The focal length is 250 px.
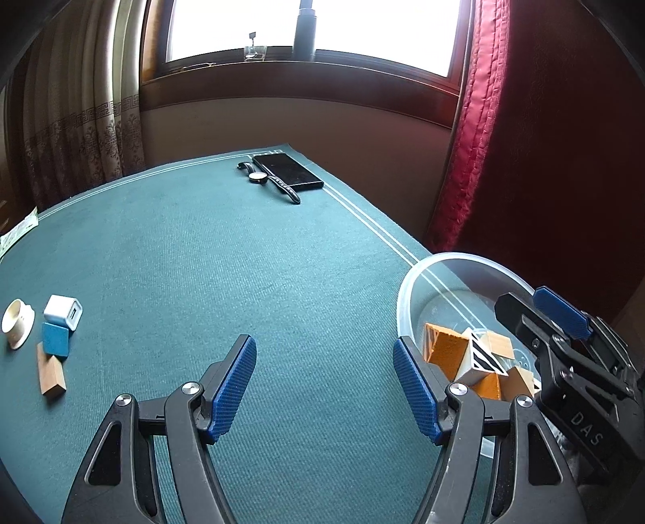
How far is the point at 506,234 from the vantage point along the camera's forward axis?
1.497 ft

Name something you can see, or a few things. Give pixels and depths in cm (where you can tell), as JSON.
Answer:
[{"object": "paper slip", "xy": [18, 234]}, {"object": "blue block", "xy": [57, 339]}, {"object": "wristwatch", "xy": [257, 177], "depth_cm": 38.1}, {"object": "black phone", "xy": [288, 171], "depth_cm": 40.4}, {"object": "clear round bowl", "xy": [407, 294]}, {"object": "white charger cube", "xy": [63, 312]}]

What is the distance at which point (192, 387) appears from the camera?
0.072 metres

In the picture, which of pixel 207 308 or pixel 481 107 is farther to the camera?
pixel 481 107

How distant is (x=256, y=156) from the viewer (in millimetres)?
444

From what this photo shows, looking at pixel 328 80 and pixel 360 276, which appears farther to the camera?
pixel 328 80

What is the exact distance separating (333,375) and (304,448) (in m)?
0.060

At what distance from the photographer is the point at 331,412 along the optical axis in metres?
0.153

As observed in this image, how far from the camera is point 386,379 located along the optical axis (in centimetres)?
17.5

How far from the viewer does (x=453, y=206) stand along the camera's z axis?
52.7cm

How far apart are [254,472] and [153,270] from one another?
0.215 metres

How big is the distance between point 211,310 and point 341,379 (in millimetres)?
123

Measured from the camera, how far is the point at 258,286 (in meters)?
0.227

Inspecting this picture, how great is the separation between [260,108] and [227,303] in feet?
2.068

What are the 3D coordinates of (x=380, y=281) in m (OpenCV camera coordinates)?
(0.060, 0.008, 0.254)

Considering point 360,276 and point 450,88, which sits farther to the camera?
point 450,88

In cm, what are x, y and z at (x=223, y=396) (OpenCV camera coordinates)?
(-3.4, 4.3, 7.4)

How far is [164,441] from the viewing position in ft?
0.370
